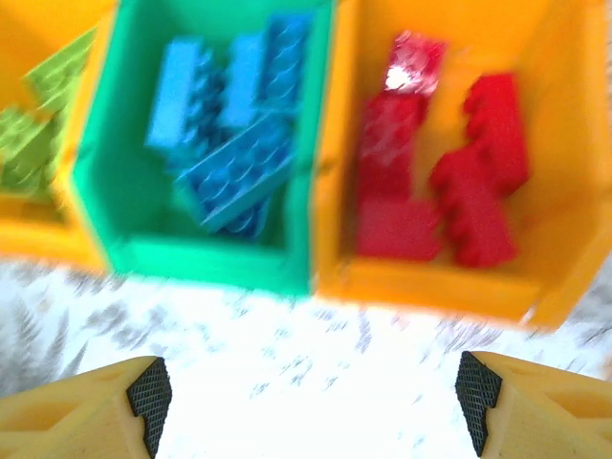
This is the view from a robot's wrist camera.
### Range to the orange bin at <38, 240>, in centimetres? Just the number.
22.2

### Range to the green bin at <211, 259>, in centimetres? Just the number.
20.1

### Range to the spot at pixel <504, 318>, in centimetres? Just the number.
18.1

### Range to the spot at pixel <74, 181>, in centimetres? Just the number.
18.1

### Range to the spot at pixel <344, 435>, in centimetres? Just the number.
21.0

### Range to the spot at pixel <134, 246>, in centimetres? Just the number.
20.5

